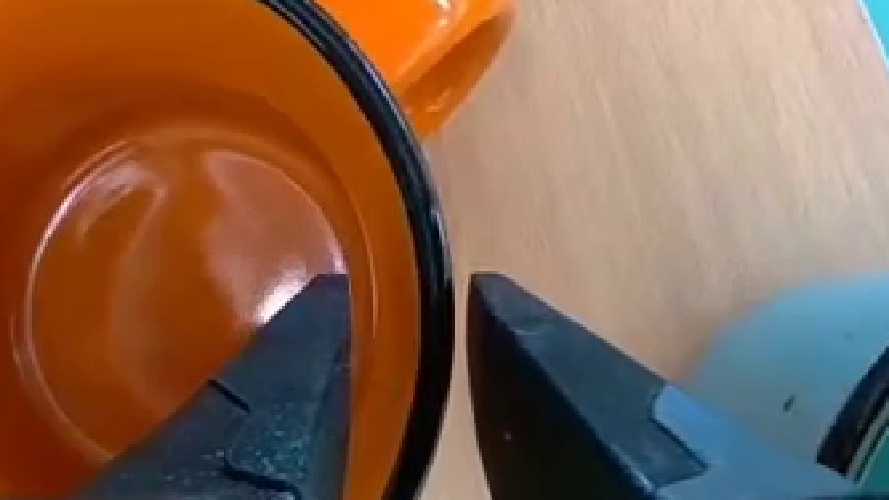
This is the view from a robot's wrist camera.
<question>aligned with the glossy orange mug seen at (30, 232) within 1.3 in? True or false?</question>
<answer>false</answer>
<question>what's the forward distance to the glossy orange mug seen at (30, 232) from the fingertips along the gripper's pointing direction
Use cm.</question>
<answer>5.7 cm</answer>
